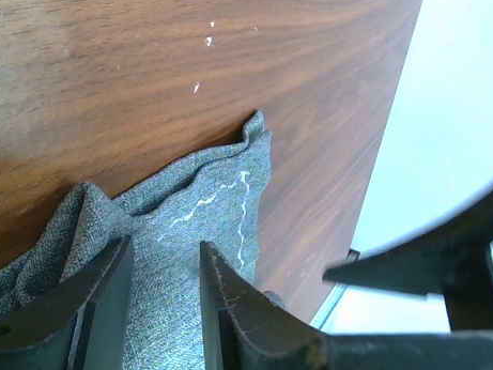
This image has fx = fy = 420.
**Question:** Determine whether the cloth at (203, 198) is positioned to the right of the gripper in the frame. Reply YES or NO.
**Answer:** YES

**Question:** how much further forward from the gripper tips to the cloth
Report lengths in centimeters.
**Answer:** Roughly 4.4 cm

